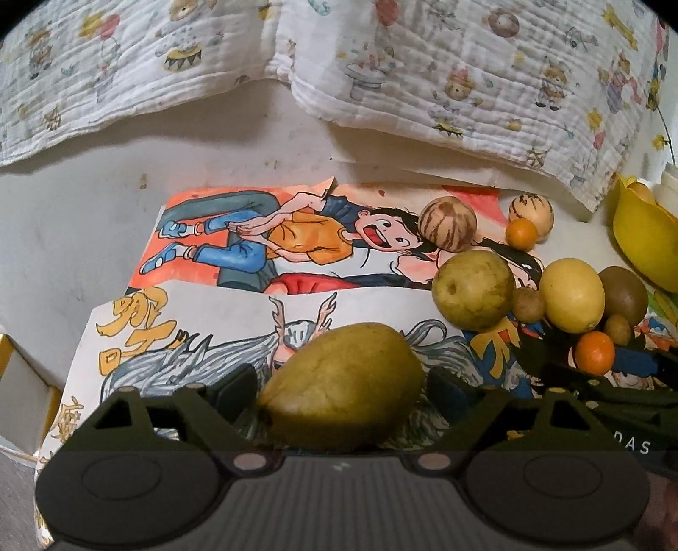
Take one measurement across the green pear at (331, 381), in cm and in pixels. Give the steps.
Physical size ≈ 4.8 cm
Edge pixels: (305, 344), (377, 443)
Size in the image = √((377 - 305)² + (443 - 344)²) = 122 px
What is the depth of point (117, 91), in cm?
18.9
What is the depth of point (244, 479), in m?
0.051
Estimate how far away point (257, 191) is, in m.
0.303
